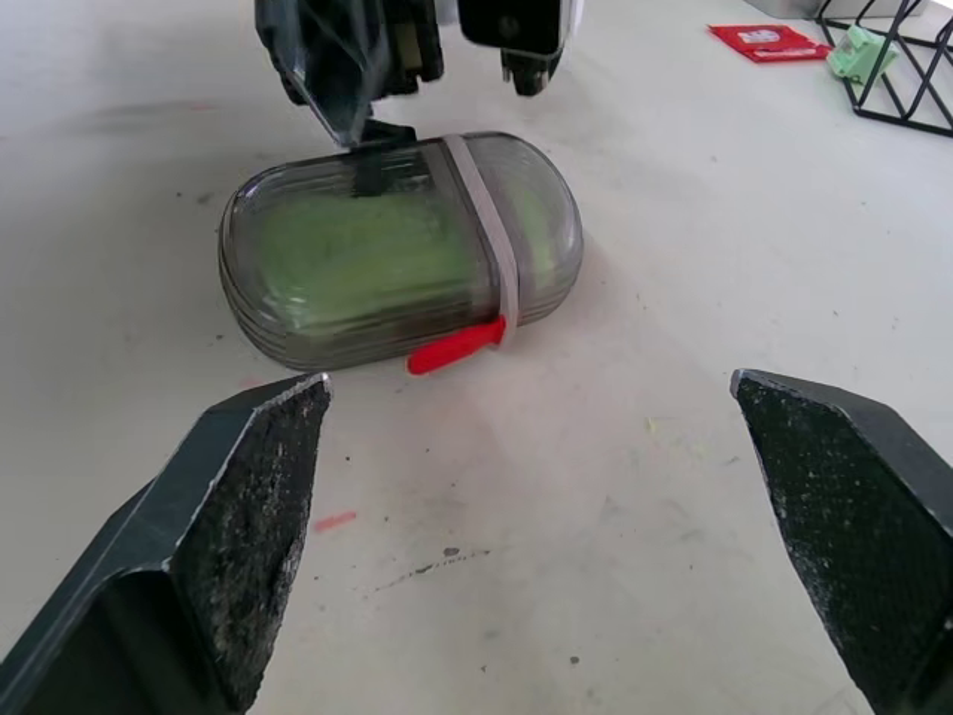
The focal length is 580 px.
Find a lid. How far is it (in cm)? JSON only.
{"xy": [359, 256], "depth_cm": 16.5}
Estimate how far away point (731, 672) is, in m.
0.13
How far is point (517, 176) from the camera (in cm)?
18.6
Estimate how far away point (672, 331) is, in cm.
20.8
